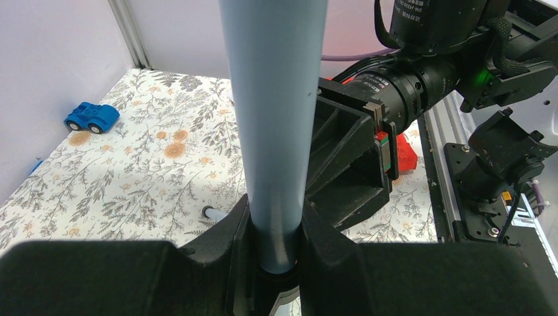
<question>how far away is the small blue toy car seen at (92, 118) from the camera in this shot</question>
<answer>Approximately 55.6 cm.</answer>
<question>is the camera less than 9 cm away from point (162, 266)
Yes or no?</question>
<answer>Yes.</answer>
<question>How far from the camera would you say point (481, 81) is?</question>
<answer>Somewhere near 22.0 cm.</answer>
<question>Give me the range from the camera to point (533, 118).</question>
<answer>Close to 35.2 cm.</answer>
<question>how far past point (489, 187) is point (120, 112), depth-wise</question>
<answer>by 18.0 cm</answer>
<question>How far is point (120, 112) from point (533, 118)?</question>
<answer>71.9 cm or so.</answer>
